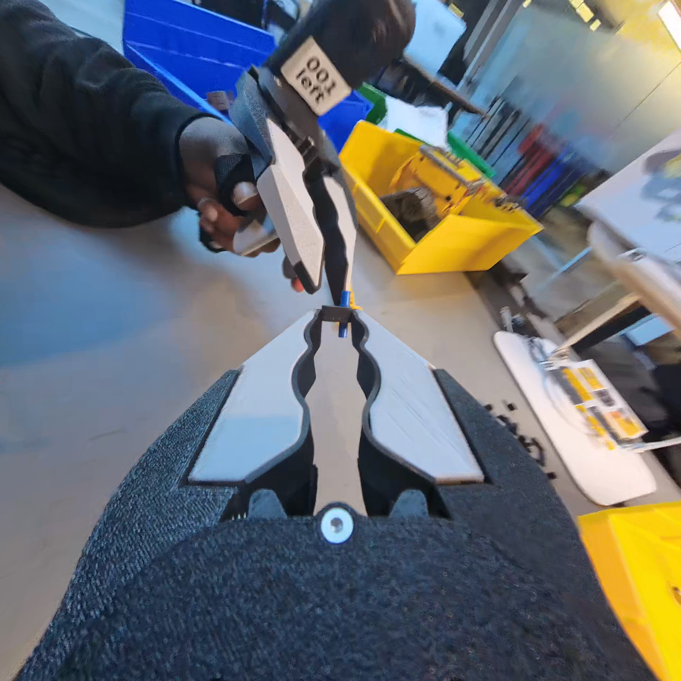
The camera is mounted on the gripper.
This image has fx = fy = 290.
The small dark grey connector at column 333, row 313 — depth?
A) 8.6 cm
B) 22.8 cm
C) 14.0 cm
C
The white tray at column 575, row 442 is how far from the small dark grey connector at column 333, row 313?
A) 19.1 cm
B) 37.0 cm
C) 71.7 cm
B
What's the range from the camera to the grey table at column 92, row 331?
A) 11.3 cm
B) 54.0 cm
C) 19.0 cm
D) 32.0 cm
C
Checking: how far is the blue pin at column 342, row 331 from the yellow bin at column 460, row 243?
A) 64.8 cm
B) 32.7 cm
B
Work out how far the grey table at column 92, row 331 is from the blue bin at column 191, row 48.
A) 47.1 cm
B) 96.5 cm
A
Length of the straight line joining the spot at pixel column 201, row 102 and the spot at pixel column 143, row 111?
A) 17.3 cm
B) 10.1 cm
A
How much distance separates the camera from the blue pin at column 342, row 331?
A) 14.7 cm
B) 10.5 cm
A
